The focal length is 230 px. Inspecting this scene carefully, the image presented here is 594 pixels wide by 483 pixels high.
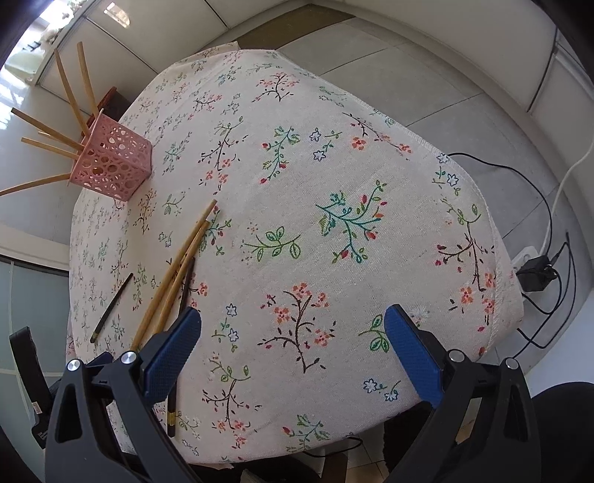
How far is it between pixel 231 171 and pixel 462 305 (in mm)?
197

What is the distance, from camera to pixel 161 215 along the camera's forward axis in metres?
0.211

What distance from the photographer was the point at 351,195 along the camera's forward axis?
141 mm

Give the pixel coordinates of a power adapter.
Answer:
(535, 271)

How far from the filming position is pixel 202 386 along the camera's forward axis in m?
0.153

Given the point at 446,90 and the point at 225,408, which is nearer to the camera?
the point at 225,408

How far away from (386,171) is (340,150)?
36 millimetres

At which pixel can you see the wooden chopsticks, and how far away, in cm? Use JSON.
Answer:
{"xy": [174, 271], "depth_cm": 18.5}

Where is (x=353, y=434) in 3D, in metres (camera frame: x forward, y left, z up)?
(0.109, -0.040, -0.125)

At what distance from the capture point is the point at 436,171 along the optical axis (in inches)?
5.47

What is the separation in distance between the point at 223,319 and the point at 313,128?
0.526ft

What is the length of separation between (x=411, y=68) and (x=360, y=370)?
0.687m

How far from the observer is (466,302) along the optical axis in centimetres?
10.1

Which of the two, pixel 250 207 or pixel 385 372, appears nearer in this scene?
pixel 385 372

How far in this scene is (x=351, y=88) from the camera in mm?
467

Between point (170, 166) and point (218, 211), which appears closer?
point (218, 211)

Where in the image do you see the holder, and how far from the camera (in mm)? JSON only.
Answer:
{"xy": [113, 158], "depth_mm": 189}

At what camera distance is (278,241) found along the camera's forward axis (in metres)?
0.154

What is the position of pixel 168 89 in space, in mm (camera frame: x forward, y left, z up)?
(302, 230, 286)

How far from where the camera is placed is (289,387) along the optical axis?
0.424ft
